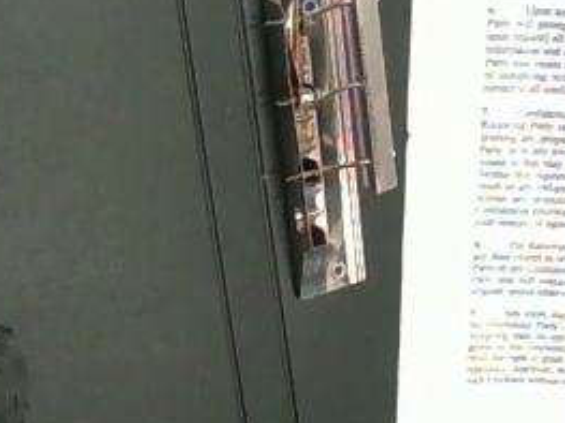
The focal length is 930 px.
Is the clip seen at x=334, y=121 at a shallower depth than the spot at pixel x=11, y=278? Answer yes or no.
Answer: no
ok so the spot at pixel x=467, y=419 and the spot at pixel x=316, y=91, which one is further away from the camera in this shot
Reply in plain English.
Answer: The spot at pixel x=467, y=419 is the more distant one.
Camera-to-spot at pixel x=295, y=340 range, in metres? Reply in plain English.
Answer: It's 0.308 m away.
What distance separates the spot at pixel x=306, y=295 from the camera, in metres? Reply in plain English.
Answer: Around 0.306 m.
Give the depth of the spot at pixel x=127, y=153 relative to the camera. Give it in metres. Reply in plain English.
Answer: It's 0.264 m away.
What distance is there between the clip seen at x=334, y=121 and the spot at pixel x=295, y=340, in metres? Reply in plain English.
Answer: roughly 0.075 m
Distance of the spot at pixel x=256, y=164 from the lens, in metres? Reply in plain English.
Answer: I'd say 0.289 m.
